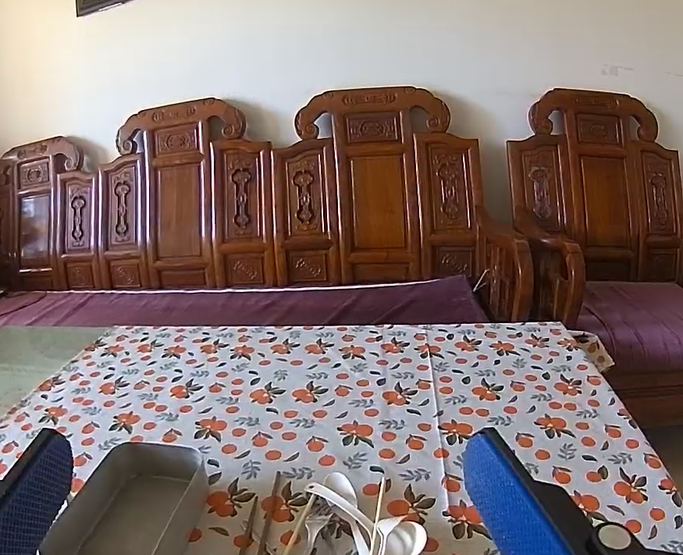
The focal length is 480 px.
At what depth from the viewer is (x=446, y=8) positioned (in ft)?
4.796

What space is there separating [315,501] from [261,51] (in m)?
1.522

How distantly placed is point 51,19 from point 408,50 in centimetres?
148.5

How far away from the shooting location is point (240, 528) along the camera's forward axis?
45.4cm

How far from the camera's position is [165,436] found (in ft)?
2.018

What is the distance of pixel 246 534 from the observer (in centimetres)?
44.4

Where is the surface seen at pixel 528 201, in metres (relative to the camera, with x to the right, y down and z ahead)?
(0.635, -0.258, 1.521)

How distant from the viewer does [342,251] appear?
159.8 centimetres

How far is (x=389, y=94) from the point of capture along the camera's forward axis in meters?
1.527

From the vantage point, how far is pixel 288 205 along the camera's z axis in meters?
1.614

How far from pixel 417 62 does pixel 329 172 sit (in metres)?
0.504

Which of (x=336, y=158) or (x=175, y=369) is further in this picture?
(x=336, y=158)

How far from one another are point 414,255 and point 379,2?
888 millimetres

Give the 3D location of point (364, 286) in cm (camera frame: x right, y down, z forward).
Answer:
(7.6, 2.7, 154.8)

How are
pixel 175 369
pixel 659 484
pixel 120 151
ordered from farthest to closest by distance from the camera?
pixel 120 151, pixel 175 369, pixel 659 484

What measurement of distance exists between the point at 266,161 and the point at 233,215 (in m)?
0.220

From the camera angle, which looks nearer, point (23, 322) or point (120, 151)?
point (23, 322)

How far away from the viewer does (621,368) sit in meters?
0.960

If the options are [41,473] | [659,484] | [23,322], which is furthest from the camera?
[23,322]

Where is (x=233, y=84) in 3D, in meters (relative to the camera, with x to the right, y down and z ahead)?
(-0.369, -0.701, 1.609)

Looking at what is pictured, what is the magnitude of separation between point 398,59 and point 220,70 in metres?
0.635

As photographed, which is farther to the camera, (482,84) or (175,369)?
(482,84)

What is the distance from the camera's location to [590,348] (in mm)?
948
